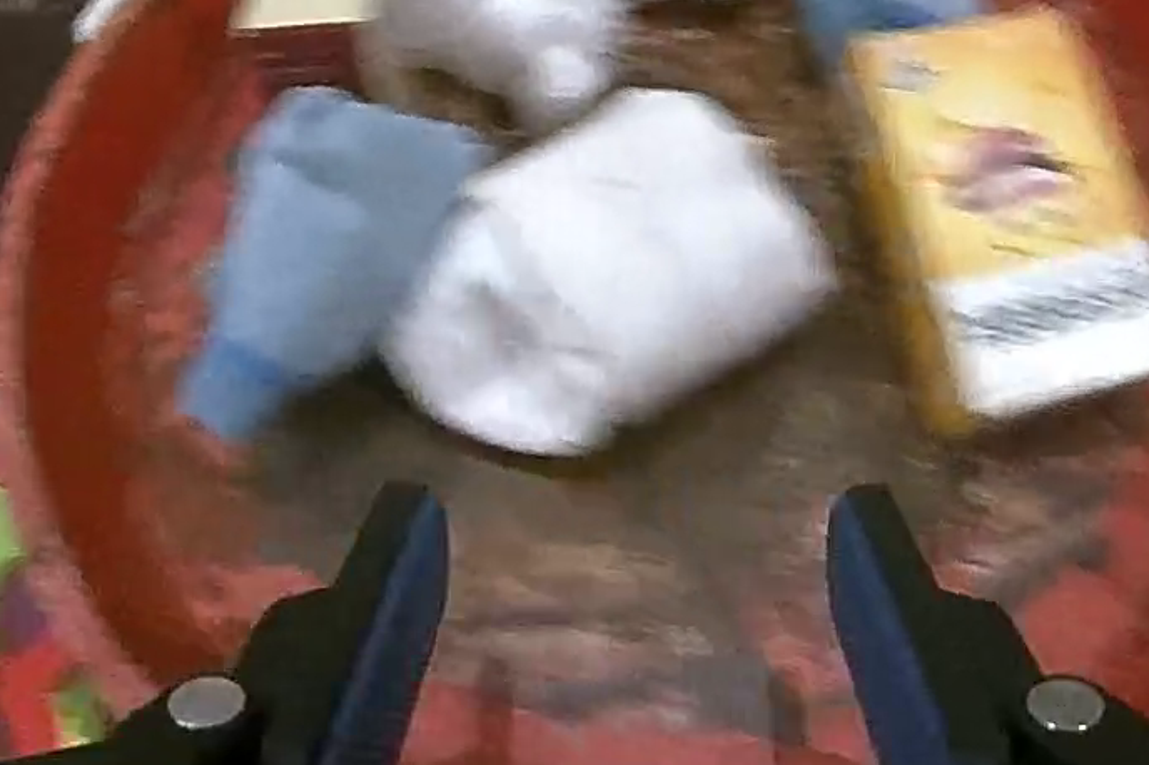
If the arm must approach the white sock roll near (613, 279) from the side without crossing over the blue sock roll near (319, 233) in the image, should it come from the left or right? Answer in JSON.
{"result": "right"}
To tow the white sock roll near (613, 279) farther from the blue sock roll near (319, 233), which way should the robot drag it, right or left? Answer in JSON.
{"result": "right"}
